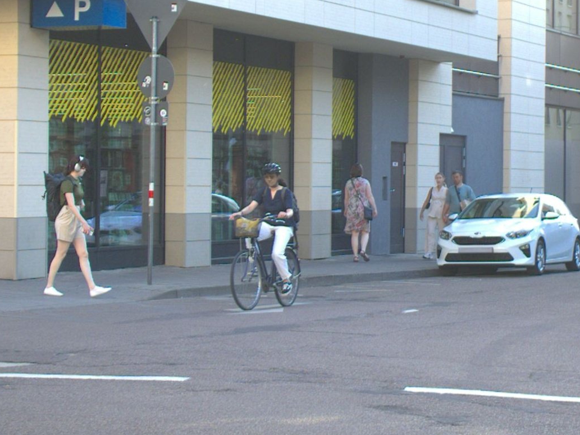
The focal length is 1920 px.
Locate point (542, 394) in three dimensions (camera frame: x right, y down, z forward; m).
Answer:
(1.97, 1.38, 15.10)

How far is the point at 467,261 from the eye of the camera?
107 feet

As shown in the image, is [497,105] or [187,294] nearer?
[187,294]

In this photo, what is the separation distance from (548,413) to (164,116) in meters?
12.8

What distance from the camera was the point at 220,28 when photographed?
2941 centimetres

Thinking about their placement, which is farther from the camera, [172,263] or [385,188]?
[385,188]

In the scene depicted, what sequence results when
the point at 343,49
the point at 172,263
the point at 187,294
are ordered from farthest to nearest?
the point at 343,49, the point at 172,263, the point at 187,294

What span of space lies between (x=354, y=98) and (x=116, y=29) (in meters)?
11.4

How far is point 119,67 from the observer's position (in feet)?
92.1

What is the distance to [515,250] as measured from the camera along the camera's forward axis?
107ft

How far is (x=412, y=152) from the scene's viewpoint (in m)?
38.0

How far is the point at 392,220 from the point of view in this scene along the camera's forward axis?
3428 centimetres

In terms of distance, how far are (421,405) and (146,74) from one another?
16.0 m

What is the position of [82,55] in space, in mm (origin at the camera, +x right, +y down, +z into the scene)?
(-2934, -2284, 27192)

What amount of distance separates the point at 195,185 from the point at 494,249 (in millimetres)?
5873

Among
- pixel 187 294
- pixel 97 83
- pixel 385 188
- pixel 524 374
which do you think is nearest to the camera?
pixel 524 374

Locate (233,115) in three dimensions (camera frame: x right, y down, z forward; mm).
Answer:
(-921, -1640, 31308)

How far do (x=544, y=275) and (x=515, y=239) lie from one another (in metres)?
0.77

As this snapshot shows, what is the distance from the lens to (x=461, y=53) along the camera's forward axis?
36175mm

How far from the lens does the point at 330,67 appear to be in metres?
34.1

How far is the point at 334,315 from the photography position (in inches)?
951

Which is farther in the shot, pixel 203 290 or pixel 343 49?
pixel 343 49

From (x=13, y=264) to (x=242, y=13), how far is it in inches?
203
